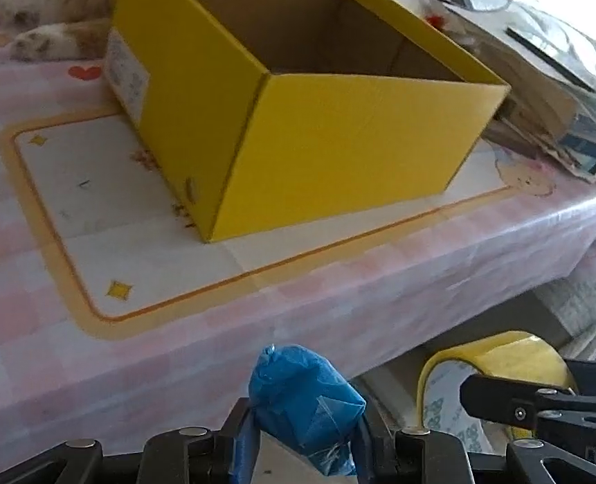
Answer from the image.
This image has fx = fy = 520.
Q1. How far away does the open yellow cardboard box at (307, 132) sit from the point where this was shot?
A1. 28.0 cm.

Q2. How far away does the spot at (346, 25) sit from the point where this was shot?
A2. 48.9 cm.

Q3. How far away does the spot at (145, 55) sit from the point where this was shot?
A3. 33.2 cm.

Q4. How far away does the spot at (554, 163) sit from the point where this was shot?
A4. 61.6 cm.

